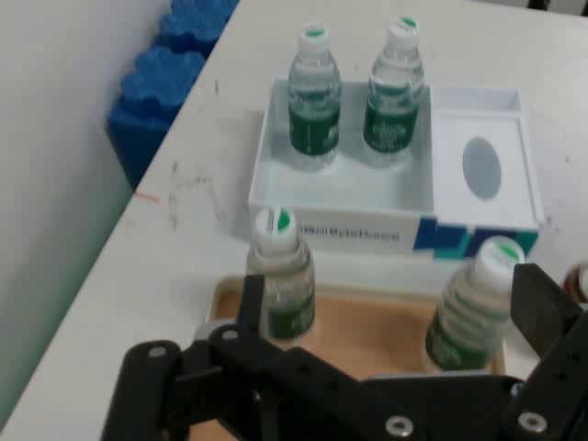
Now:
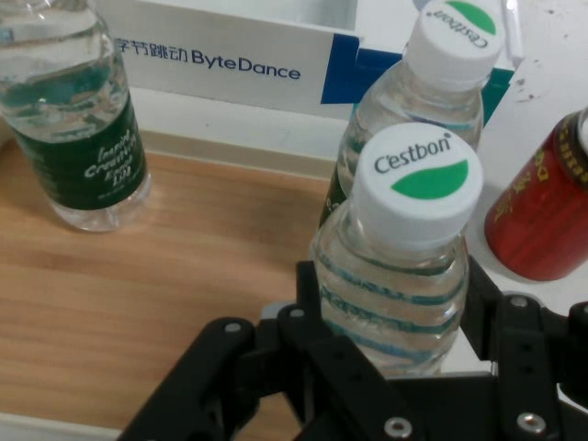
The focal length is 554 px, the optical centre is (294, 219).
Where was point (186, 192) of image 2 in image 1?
[334, 320]
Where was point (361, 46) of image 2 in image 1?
[439, 221]
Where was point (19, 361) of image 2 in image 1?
hidden
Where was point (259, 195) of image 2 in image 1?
[380, 319]
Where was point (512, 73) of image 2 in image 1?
[541, 231]
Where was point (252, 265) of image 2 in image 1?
[382, 368]
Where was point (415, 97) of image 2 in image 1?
[481, 289]
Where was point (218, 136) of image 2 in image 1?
[348, 279]
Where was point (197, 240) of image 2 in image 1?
[345, 352]
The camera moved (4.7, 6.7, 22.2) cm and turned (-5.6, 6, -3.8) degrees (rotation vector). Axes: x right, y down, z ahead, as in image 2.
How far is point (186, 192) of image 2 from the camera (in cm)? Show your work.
Match in image 1: (334, 320)
Lens distortion: small
With the camera's turn undone = (334, 320) rotated by (5.6, -6, 3.8) degrees = (271, 265)
Parallax in x = 271 − 186 = 85 px
Pixels from centre = 271 − 294 = -23 px
Depth = (focal length × move right − pixels from centre × move ahead) / parallax = (554 × 4.7 − (-23) × 22.2) / 85 = (2603.8 − (-510.6)) / 85 = 3114.4 / 85 = 36.6 cm
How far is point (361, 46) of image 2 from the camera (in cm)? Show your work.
Match in image 1: (439, 221)
Lens distortion: small
With the camera's turn undone = (439, 221) rotated by (5.6, -6, 3.8) degrees = (380, 175)
Parallax in y = 175 − 46 = 129 px
Pixels from centre = 175 − 219 = -44 px
Depth = (focal length × move down − pixels from centre × move ahead) / parallax = (554 × 6.7 − (-44) × 22.2) / 129 = (3711.8 − (-976.8)) / 129 = 4688.6 / 129 = 36.3 cm
